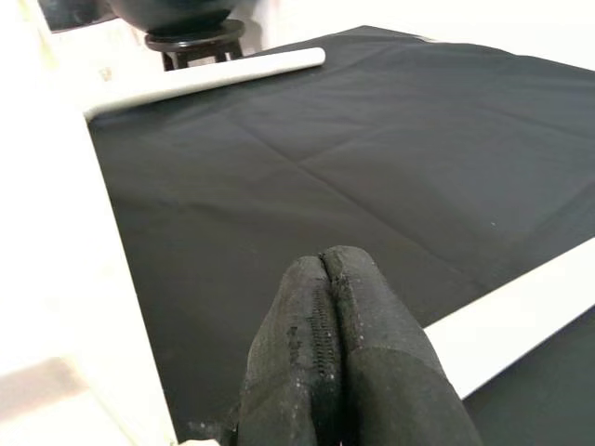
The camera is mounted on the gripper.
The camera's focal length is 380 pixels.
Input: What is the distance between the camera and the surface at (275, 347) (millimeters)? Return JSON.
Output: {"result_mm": 64}
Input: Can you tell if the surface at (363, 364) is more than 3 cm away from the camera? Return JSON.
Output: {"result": true}
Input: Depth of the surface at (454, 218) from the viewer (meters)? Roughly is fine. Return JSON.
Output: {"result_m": 0.31}
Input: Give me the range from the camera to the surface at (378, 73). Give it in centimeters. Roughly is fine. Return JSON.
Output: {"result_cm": 60}
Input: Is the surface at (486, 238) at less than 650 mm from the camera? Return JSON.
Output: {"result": true}
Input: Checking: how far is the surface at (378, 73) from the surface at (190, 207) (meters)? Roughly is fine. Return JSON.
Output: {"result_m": 0.41}
